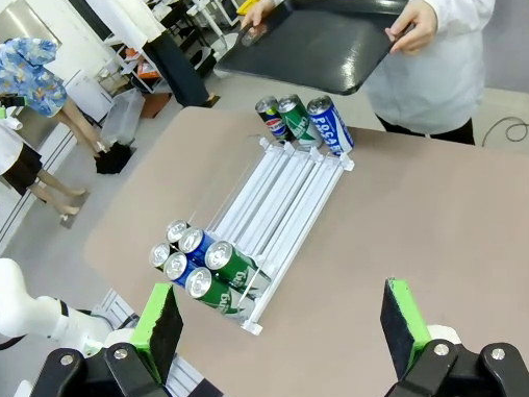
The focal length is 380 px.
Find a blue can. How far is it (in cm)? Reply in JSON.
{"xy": [195, 244], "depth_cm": 61.4}
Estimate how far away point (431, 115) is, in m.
0.846
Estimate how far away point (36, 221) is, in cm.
340.1
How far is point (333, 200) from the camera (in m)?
0.720
